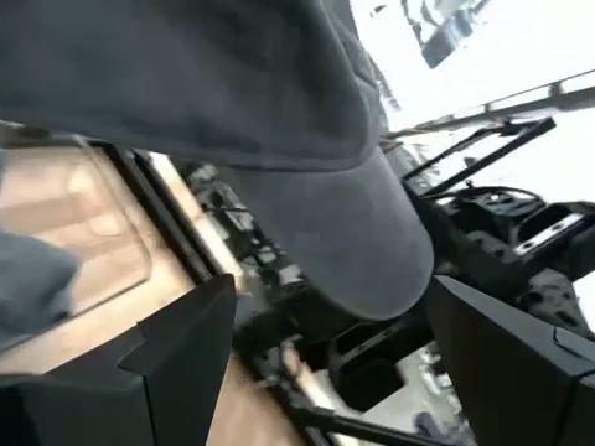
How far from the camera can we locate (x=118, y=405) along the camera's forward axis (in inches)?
1.94

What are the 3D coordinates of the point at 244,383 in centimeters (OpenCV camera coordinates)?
(-7.7, 23.4, 58.4)

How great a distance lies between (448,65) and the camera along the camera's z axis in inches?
139.80

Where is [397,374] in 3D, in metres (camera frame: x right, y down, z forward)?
(0.059, 0.089, 0.233)

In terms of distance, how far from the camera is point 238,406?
539 mm

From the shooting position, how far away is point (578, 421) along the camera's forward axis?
0.06 meters

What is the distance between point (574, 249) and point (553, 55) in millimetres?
3430

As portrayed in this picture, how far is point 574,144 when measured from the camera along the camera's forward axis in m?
3.10

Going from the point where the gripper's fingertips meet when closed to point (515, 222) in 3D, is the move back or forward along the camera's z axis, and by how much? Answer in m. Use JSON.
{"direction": "forward", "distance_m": 0.167}

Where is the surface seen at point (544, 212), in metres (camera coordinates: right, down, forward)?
(0.164, -0.007, 0.263)

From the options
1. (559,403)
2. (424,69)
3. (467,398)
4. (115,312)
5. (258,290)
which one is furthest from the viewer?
(424,69)

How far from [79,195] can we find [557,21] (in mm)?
3447

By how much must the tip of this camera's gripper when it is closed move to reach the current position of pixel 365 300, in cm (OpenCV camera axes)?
(1.8, 1.3, 6.3)

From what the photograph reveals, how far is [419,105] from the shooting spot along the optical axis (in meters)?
3.89

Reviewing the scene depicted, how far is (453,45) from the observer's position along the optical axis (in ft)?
11.32

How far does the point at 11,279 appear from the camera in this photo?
253mm

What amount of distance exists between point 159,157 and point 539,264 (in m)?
0.66

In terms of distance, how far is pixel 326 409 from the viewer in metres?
0.65

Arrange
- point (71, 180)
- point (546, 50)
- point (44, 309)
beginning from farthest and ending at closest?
1. point (546, 50)
2. point (71, 180)
3. point (44, 309)

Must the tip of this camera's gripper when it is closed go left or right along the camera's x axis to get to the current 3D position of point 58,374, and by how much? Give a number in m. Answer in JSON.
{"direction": "left", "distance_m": 0.045}

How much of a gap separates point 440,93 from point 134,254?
3.74 metres

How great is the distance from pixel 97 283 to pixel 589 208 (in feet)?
1.45

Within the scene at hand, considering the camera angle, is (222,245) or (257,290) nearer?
(257,290)

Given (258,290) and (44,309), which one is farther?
(258,290)

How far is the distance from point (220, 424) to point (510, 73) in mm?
3553

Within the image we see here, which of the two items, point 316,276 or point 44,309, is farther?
point 44,309

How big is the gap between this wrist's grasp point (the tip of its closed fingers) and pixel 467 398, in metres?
0.04
